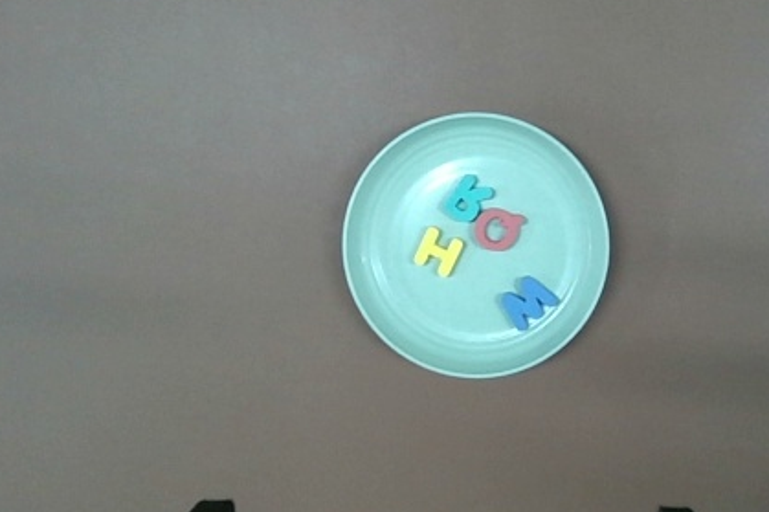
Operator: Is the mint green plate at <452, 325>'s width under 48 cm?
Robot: yep
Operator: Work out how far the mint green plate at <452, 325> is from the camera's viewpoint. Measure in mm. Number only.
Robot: 560
